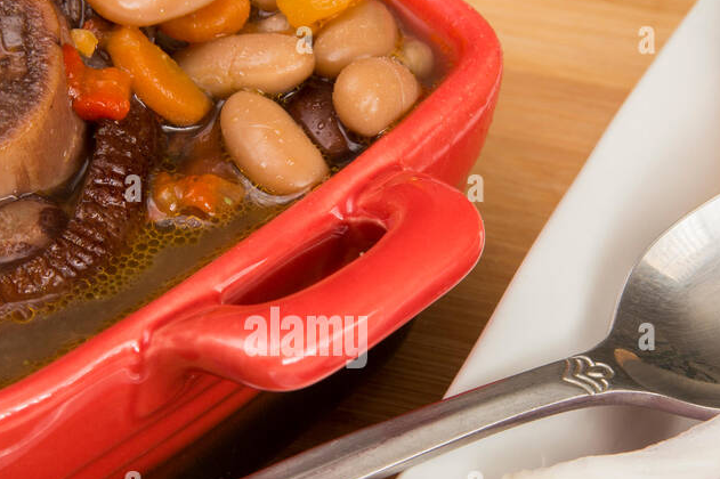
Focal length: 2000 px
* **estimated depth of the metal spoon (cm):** 28.9
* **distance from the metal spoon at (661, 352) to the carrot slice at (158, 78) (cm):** 8.2
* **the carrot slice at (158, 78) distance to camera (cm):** 28.6
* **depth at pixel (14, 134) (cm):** 26.9
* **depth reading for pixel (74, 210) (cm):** 27.7
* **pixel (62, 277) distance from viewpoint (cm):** 26.9
